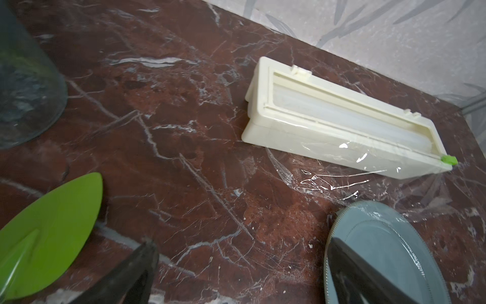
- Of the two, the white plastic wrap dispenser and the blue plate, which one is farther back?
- the blue plate
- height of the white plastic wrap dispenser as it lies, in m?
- It stands 0.079 m high.
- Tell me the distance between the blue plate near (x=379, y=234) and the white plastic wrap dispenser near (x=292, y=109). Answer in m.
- My estimate is 0.233 m.
